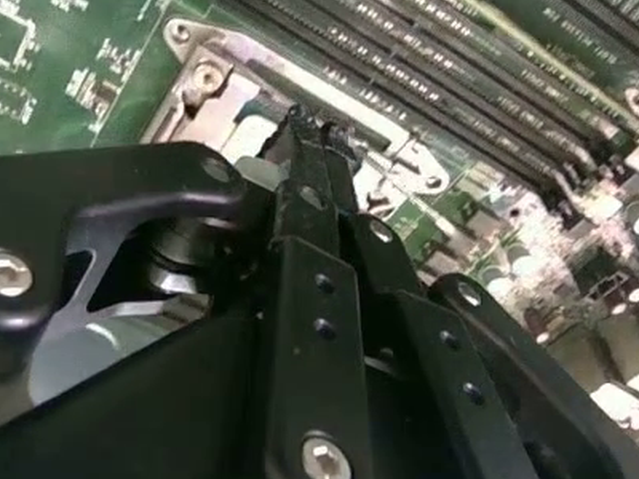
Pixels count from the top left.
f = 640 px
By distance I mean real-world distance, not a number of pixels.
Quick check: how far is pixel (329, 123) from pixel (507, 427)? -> 9.3cm
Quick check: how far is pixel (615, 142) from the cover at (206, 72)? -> 12.4cm
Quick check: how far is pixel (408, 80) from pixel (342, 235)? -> 8.2cm
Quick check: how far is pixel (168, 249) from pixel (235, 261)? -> 1.3cm
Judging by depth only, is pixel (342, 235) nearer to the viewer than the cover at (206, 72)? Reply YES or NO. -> YES
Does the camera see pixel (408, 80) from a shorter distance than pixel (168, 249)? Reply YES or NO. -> NO
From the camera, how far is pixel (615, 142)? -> 19.7cm
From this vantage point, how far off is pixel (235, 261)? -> 11.2cm
